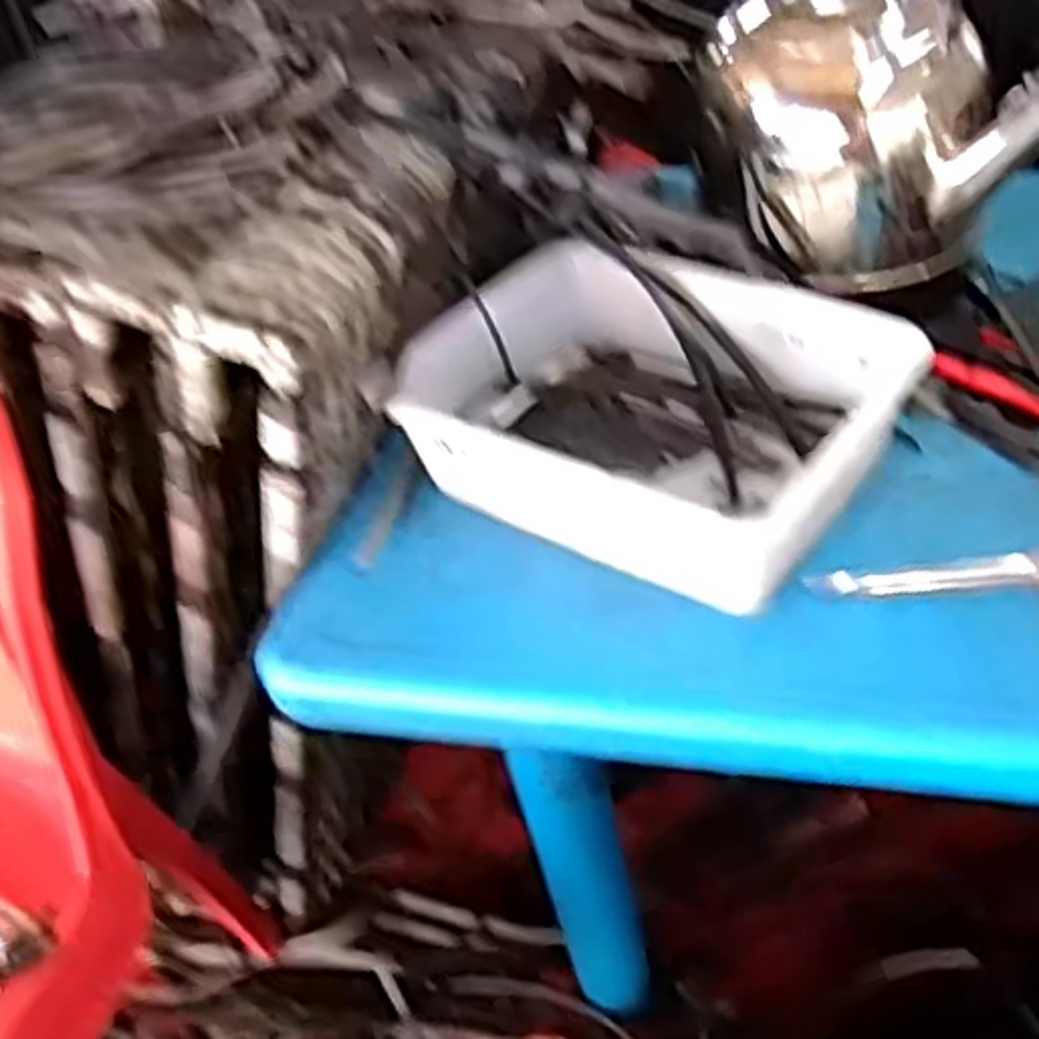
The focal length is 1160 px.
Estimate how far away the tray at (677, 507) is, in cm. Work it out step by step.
Edge pixels: (434, 319), (863, 484)
Physical size: about 27.0 cm
Size in pixels = sqrt((863 - 434)^2 + (484 - 319)^2) = 460 px
Depth = focal length * physical size / size in pixels = 1160 * 27.0 / 460 = 68.1 cm
